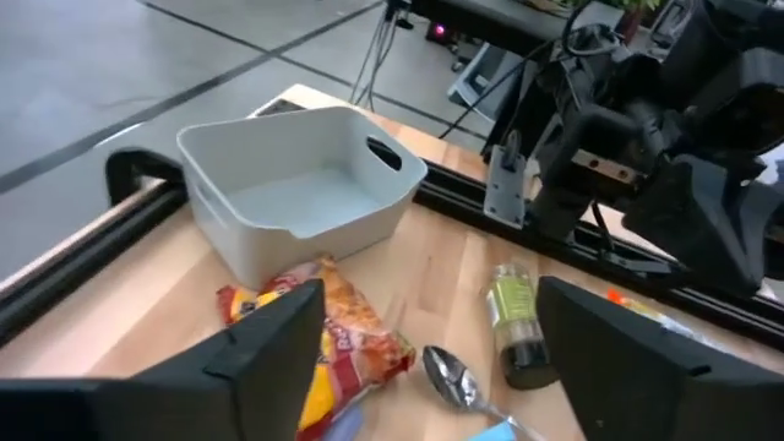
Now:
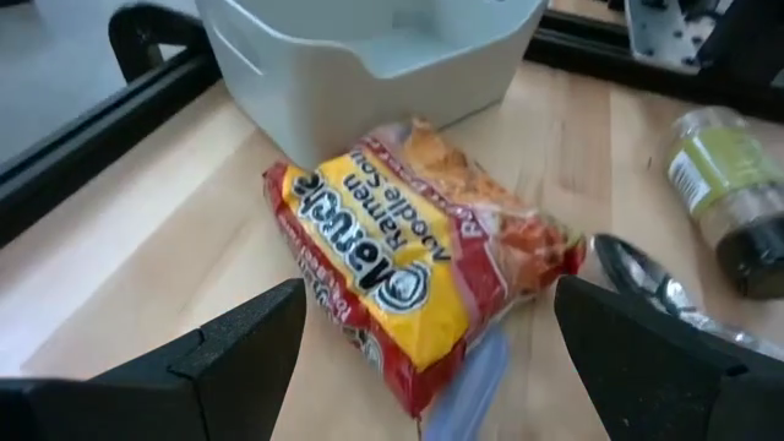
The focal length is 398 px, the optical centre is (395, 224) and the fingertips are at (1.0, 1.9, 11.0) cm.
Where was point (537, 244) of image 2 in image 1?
[384, 353]
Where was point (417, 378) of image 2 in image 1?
[300, 434]
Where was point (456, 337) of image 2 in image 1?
[326, 410]
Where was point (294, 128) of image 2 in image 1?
[242, 261]
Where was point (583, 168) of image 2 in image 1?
[436, 292]
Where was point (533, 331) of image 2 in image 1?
[381, 406]
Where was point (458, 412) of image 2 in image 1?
out of view
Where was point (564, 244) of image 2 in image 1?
[401, 353]
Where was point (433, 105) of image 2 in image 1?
[338, 246]
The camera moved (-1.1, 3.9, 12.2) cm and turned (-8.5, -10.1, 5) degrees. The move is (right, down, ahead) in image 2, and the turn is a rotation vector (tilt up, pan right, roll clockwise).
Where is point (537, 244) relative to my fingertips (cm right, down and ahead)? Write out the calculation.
Match in image 1: (384, 353)
Lens distortion: small
Without the rotation = (384, 353) rotated by (8.5, 10.1, -5) degrees = (462, 289)
Disparity in x = 462 - 537 = -75 px
Pixels from centre = 462 - 395 = 67 px
Depth = (focal length · move right - pixels from centre · move ahead) / disparity = (398 · (-1.1) - 67 · 12.2) / (-75) = (-437.8 - 817.4) / (-75) = -1255.2 / (-75) = 16.7 cm
Right of the camera = (x - centre x) · depth / focal length = (537 - 395) · 16.7 / 398 = 6.0 cm
Down from the camera = (y - centre y) · depth / focal length = (244 - 224) · 16.7 / 398 = 0.8 cm
From the fingertips = (right, down, depth) - fingertips = (6.0, 0.8, 16.7) - (1.0, 1.9, 11.0) = (5.0, -1.1, 5.7) cm
Would closing now pinch that exact spot? no
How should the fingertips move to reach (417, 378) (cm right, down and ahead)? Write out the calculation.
Match in image 1: (300, 434)
Lens distortion: small, but the point shifts too little to triangulate reliably
Depth by eye ≈ 12.7 cm
Right of the camera = (x - centre x) · depth / focal length = (417 - 395) · 12.7 / 398 = 0.7 cm
Down from the camera = (y - centre y) · depth / focal length = (378 - 224) · 12.7 / 398 = 4.9 cm
From the fingertips = (right, down, depth) - fingertips = (0.7, 4.9, 12.7) - (1.0, 1.9, 11.0) = (-0.3, 3.0, 1.7) cm
Would closing now pinch that exact spot? no
